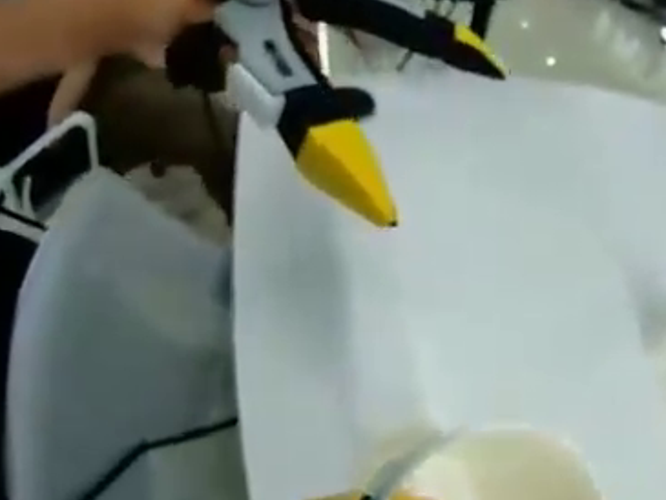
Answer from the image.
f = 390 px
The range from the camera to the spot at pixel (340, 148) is 150 mm.
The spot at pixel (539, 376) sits 290 mm from the camera.
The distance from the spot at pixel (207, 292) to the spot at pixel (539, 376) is 311 mm.
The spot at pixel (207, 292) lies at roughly 349 mm from the camera.
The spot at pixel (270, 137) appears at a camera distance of 462 mm.
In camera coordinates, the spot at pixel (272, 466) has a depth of 265 mm.
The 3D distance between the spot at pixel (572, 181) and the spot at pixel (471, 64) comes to 275 mm.
